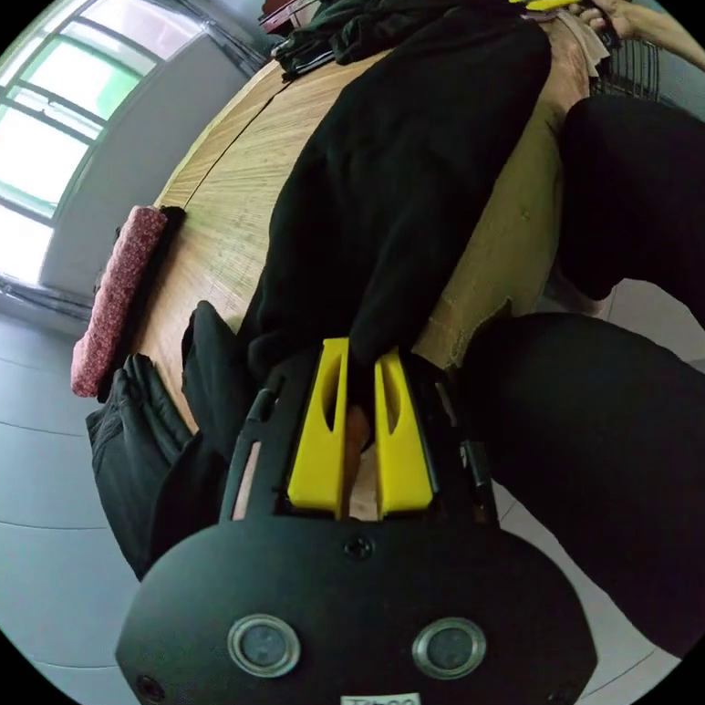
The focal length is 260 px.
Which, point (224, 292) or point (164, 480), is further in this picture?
point (224, 292)

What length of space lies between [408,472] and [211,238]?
1.774ft

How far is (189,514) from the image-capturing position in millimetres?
244

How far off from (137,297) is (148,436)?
51.5 cm

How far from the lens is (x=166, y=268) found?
1.838ft

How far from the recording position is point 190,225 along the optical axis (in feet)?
1.777

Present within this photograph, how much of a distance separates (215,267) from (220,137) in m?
0.836

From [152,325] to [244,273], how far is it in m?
0.398

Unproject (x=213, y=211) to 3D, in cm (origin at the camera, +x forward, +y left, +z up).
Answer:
(47.4, 31.1, 31.4)

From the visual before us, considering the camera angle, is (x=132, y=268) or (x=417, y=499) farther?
(x=132, y=268)

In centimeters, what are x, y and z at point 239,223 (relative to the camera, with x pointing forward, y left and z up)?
(38.5, 19.5, 22.0)

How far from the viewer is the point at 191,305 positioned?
1.365ft

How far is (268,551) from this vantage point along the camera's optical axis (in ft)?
0.148

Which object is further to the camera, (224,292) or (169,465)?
(224,292)

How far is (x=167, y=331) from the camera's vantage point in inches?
18.11

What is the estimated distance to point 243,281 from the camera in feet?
1.096

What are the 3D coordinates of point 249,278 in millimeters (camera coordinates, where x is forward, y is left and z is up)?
(326, 141, 100)

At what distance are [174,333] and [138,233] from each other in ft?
1.223

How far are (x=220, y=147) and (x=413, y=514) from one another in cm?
107.4

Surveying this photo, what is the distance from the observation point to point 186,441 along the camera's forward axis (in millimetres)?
301

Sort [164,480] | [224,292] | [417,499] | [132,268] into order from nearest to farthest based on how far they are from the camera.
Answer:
[417,499] < [164,480] < [224,292] < [132,268]

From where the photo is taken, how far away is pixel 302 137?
1.193 ft

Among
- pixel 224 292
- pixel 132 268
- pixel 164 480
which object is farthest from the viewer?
pixel 132 268
